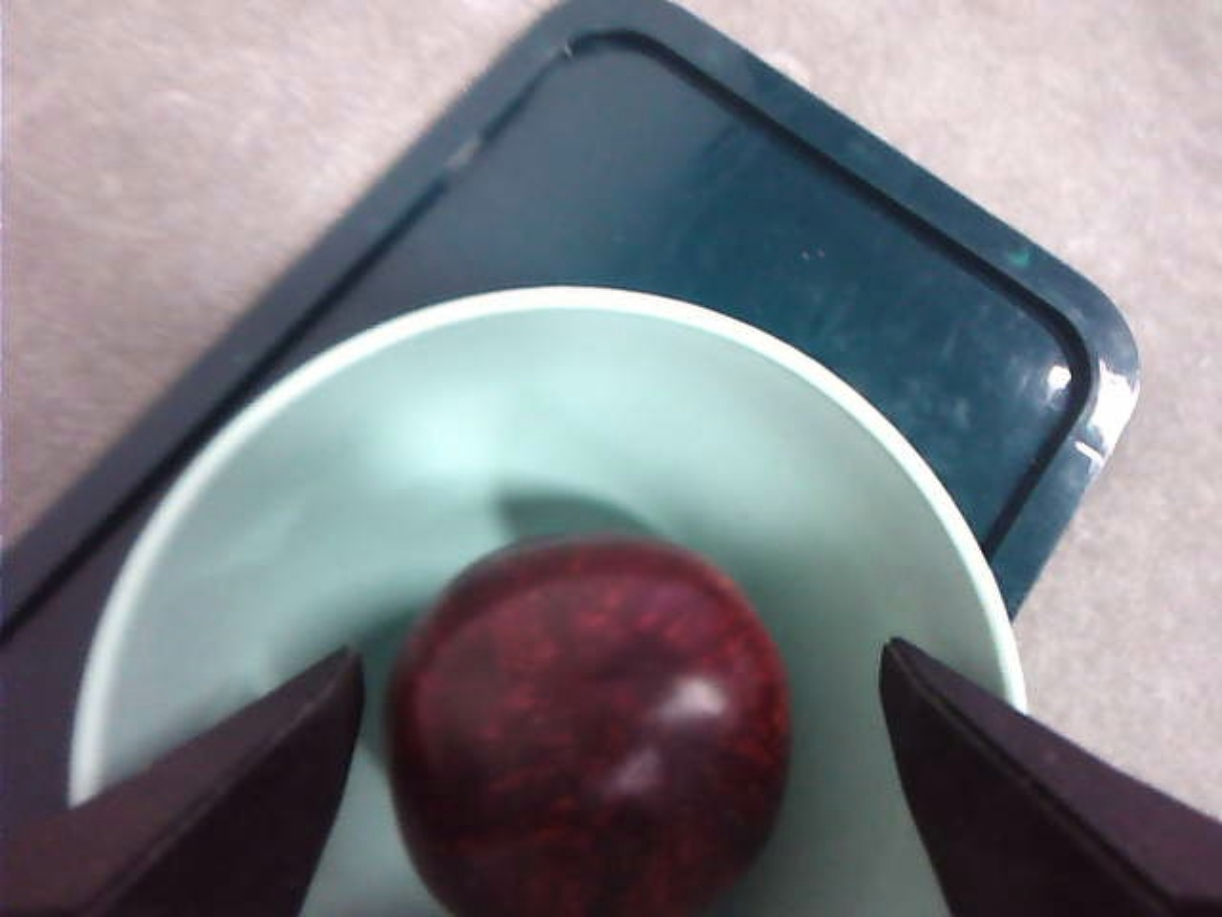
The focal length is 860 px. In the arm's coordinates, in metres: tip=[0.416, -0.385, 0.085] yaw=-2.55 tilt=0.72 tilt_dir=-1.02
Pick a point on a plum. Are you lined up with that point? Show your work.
Plum: pixel (594, 734)
Spot straight below the gripper: (632, 667)
Error right in the image ≈ -0.004 m
Error up in the image ≈ -0.010 m
Image right, in the arm's axes = (cos(yaw), sin(yaw)) = (cos(-2.55), sin(-2.55)) = (-0.830, -0.558)
Image up, in the arm's axes = (-sin(yaw), cos(yaw)) = (0.558, -0.830)
Move = error right * image right + error up * image up = -0.004 * (-0.830, -0.558) + (-0.010) * (0.558, -0.830) = (-0.002, 0.011) m
Target = tip + move = (0.416, -0.385) + (-0.002, 0.011) = (0.414, -0.374) m
Distance to move = sqrt((-0.002)^2 + 0.011^2) = 0.011 m
Lined up (within 0.02 m)? 0.011 < 0.02, so yes
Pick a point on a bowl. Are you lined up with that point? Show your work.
Bowl: pixel (289, 518)
Spot straight below the gripper: (632, 667)
Error right in the image ≈ -0.052 m
Error up in the image ≈ 0.023 m
Image right, in the arm's axes = (cos(yaw), sin(yaw)) = (cos(-2.55), sin(-2.55)) = (-0.830, -0.558)
Image up, in the arm's axes = (-sin(yaw), cos(yaw)) = (0.558, -0.830)
Move = error right * image right + error up * image up = -0.052 * (-0.830, -0.558) + 0.023 * (0.558, -0.830) = (0.056, 0.010) m
Target = tip + move = (0.416, -0.385) + (0.056, 0.010) = (0.472, -0.375) m
Distance to move = sqrt(0.056^2 + 0.010^2) = 0.057 m
Lined up (within 0.02 m)? 0.057 >= 0.02, so no
